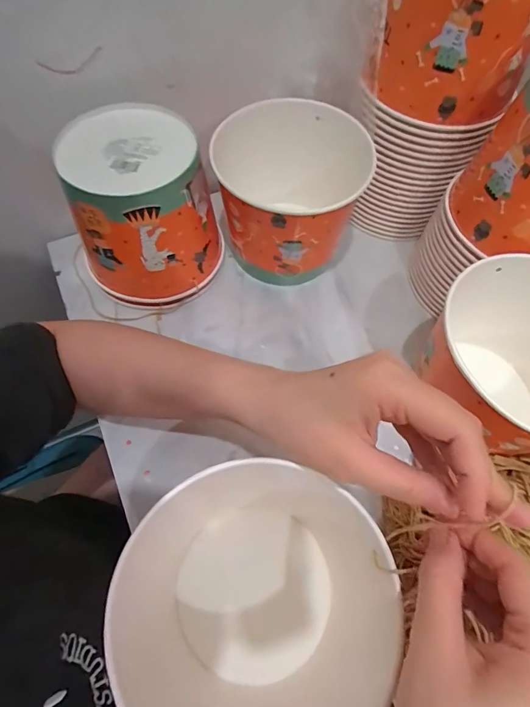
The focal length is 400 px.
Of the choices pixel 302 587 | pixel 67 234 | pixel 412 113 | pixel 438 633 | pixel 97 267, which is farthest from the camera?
pixel 67 234

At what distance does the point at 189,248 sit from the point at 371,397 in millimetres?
288

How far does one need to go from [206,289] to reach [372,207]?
0.728ft

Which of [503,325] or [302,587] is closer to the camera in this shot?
[302,587]

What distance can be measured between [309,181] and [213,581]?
44.5cm

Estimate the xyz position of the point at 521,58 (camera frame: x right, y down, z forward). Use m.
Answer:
(0.225, -0.260, 0.353)

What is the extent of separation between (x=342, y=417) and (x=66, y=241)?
0.471 meters

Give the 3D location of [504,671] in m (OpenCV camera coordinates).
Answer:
(0.099, 0.132, 0.166)

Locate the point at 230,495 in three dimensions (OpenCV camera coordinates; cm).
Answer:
(-3.1, 13.0, 36.6)

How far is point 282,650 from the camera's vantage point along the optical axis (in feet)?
1.037

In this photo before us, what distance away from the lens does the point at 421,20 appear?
339 millimetres

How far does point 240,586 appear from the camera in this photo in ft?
1.110

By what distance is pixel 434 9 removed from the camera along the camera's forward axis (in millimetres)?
327

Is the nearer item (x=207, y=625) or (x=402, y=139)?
(x=207, y=625)

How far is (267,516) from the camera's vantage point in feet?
1.184

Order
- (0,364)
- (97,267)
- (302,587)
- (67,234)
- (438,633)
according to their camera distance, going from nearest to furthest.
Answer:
(438,633)
(0,364)
(302,587)
(97,267)
(67,234)

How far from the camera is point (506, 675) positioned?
0.540 ft

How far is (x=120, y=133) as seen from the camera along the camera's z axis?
0.395 meters

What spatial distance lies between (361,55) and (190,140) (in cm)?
19.2

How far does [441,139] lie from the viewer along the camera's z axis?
15.97 inches

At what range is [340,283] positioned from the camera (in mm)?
493

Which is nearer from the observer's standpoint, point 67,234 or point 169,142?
point 169,142

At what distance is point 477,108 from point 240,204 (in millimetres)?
243
